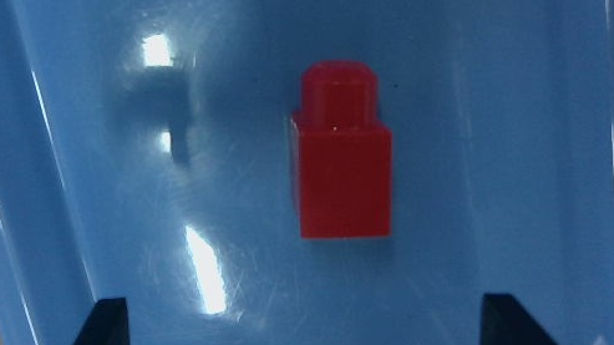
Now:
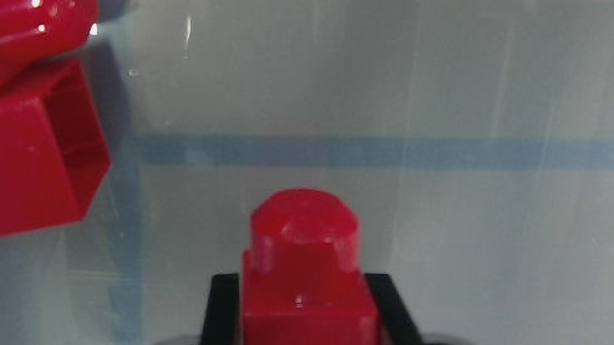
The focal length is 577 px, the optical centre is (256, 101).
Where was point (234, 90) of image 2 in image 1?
out of view
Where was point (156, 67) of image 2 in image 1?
out of view
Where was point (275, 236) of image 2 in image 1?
moved
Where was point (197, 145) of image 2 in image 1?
out of view
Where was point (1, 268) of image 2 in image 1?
out of view
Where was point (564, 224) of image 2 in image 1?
out of view
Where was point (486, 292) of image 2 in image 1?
out of view
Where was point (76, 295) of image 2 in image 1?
out of view
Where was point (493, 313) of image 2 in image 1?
out of view
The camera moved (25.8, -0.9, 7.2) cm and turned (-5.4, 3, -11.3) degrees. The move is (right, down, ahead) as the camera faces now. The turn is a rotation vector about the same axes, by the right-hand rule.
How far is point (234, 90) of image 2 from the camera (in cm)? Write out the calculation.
In image 1: out of view, so can't triangulate
Estimated depth ≈ 16.1 cm
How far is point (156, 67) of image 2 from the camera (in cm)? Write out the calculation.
In image 1: out of view, so can't triangulate
Estimated depth ≈ 15.8 cm
